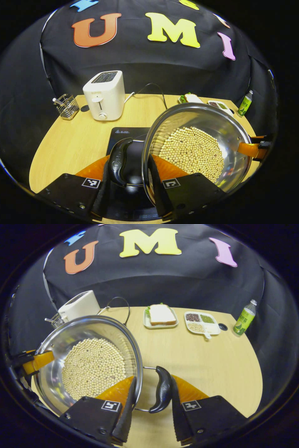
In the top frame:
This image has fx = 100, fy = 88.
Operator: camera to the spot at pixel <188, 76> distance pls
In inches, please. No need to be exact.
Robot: ~23 inches
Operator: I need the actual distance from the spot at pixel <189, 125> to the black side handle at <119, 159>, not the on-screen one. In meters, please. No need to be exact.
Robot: ~0.19 meters
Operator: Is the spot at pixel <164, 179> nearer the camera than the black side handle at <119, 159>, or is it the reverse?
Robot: the spot at pixel <164, 179>
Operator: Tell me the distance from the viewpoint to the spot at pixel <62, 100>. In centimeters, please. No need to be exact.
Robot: ~31 centimeters
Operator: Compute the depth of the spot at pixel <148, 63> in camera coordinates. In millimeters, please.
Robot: ~505 millimeters
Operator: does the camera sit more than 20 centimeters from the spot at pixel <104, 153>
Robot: yes
